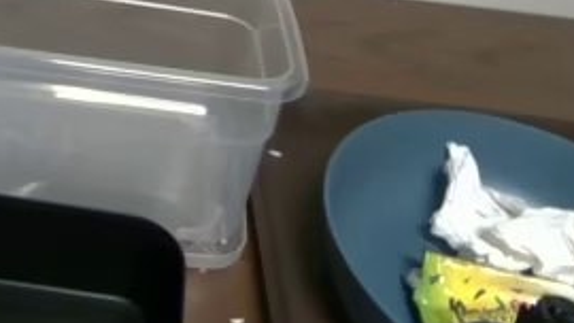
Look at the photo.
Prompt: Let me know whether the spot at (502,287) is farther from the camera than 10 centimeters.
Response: Yes.

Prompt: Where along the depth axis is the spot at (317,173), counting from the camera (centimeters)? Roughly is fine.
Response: 41 centimeters.

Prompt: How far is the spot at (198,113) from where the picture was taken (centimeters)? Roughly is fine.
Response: 28 centimeters.

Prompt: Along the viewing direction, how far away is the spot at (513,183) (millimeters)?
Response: 413 millimeters.

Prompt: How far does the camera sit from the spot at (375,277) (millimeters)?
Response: 340 millimeters.

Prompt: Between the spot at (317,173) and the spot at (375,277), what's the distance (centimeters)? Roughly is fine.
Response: 9 centimeters.

